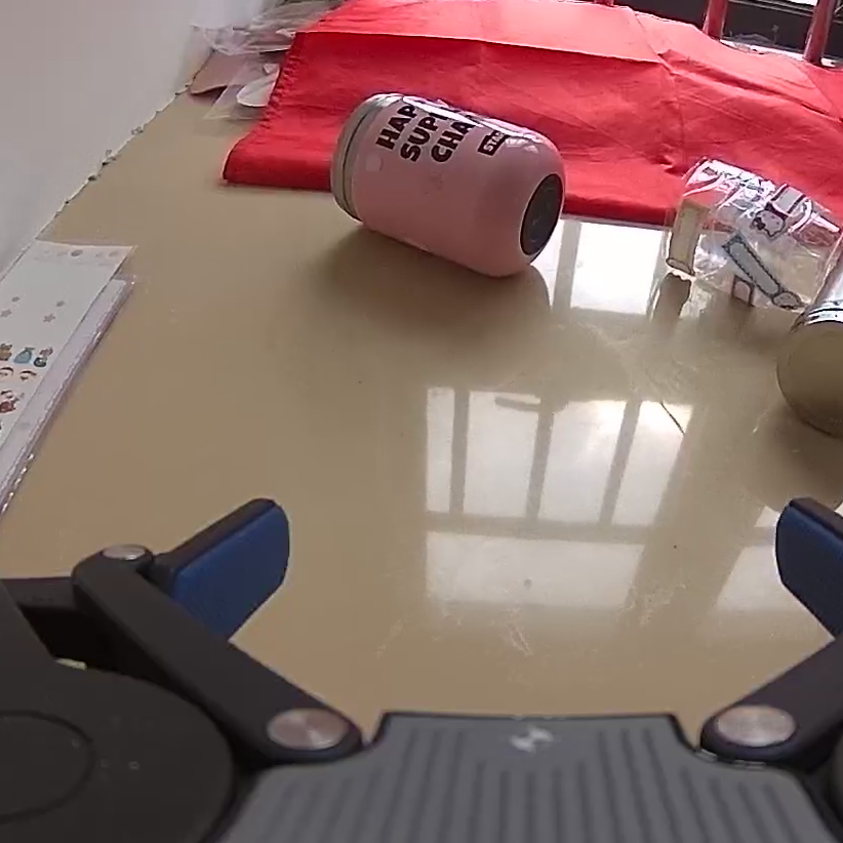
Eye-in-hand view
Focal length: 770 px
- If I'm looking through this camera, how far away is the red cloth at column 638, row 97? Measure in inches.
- 22.9in
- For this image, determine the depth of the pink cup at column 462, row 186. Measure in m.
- 0.373m
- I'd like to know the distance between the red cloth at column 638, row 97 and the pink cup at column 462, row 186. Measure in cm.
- 26.2cm
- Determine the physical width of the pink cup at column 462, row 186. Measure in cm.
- 7.5cm
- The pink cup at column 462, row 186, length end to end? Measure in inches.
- 4.9in
